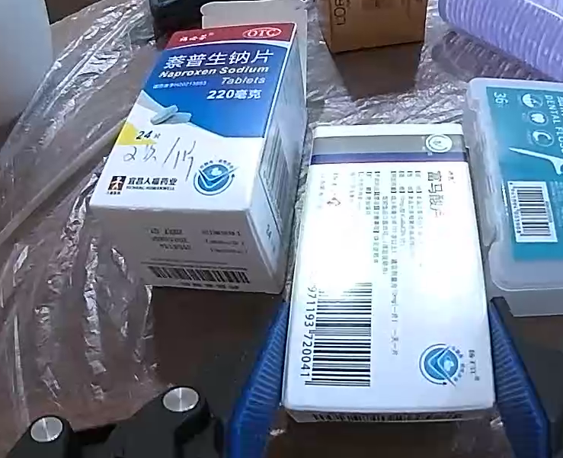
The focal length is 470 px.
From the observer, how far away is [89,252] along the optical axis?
0.16m

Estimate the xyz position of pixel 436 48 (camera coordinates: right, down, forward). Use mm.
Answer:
(68, -82, 192)

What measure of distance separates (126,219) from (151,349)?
45mm

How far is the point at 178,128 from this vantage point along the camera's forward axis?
0.401ft

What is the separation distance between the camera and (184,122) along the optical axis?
12.3cm

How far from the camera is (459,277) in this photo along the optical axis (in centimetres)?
11.3

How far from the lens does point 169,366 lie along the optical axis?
5.26 inches

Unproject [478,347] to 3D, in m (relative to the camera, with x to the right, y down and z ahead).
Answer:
(0.046, 0.029, 0.102)

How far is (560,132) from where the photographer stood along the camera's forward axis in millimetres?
125

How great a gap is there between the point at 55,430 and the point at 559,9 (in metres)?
0.22

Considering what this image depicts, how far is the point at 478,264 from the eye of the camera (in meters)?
0.11

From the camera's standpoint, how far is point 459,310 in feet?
0.36

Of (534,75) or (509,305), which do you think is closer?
(509,305)

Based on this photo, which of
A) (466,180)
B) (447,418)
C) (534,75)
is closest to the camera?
(447,418)

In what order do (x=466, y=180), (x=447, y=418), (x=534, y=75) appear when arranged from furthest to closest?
(x=534, y=75)
(x=466, y=180)
(x=447, y=418)

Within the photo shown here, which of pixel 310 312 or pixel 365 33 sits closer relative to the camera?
pixel 310 312

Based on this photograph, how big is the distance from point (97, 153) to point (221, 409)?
13.9cm

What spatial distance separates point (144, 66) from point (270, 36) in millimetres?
102

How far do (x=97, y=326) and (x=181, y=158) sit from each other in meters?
0.07

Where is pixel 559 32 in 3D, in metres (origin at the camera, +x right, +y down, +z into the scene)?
(0.103, -0.076, 0.144)

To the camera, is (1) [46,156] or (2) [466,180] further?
(1) [46,156]

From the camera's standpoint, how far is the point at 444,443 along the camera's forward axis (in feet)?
0.35

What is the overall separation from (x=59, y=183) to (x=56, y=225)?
22 millimetres
